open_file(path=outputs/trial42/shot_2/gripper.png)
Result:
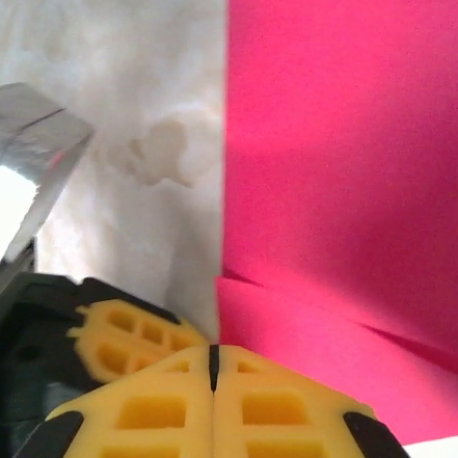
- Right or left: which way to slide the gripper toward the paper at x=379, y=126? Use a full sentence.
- For alignment with the paper at x=379, y=126, the direction of travel is right.
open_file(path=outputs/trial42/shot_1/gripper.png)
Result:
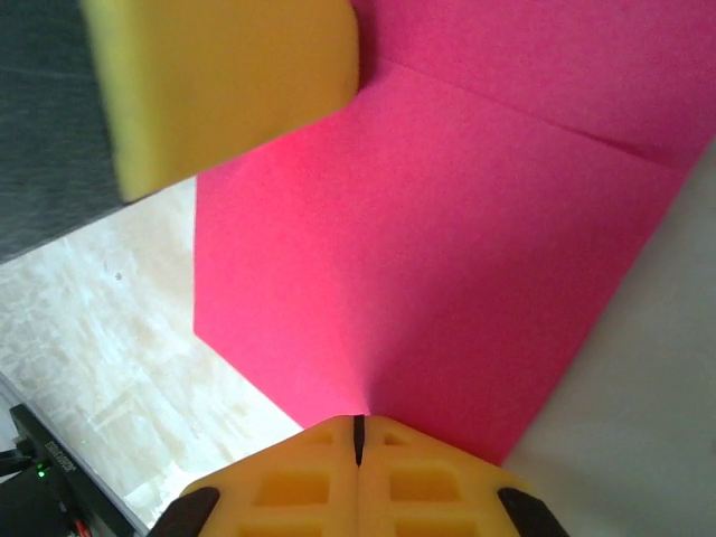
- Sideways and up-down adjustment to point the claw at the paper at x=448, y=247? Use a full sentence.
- Aligning the claw with the paper at x=448, y=247 in the gripper's frame takes 0.01 m to the right and 0.04 m up.
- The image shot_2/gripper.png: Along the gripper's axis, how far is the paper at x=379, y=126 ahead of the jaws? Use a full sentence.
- Ignoring sideways offset, the paper at x=379, y=126 is ahead of the fingertips along the approach axis by 0.03 m.
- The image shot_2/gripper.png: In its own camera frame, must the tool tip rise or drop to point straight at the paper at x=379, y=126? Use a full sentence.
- To point straight at the paper at x=379, y=126, the robot's hand shifts in its camera picture up.
